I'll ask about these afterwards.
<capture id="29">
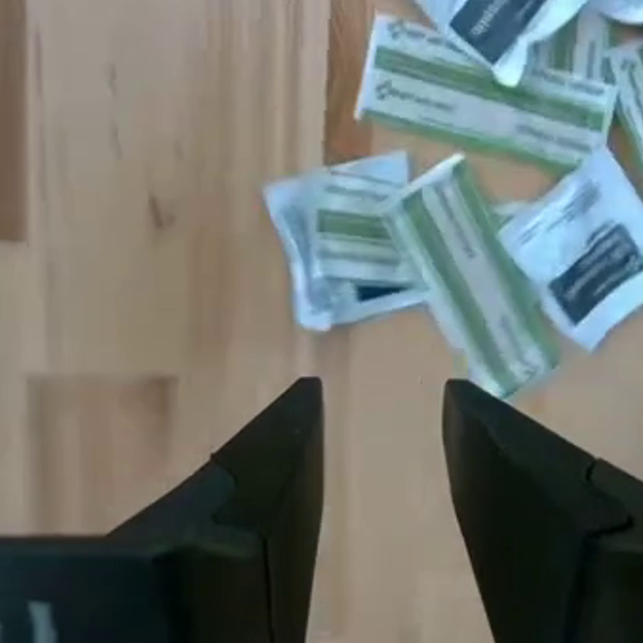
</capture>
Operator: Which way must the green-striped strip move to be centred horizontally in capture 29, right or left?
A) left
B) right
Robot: A
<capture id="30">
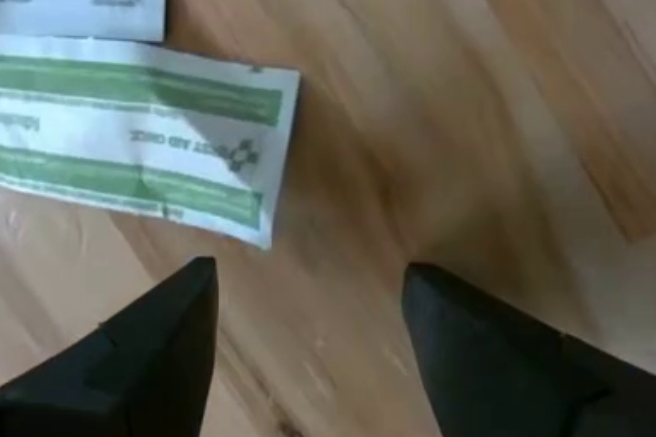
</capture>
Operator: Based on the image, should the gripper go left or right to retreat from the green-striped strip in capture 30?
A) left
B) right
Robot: B
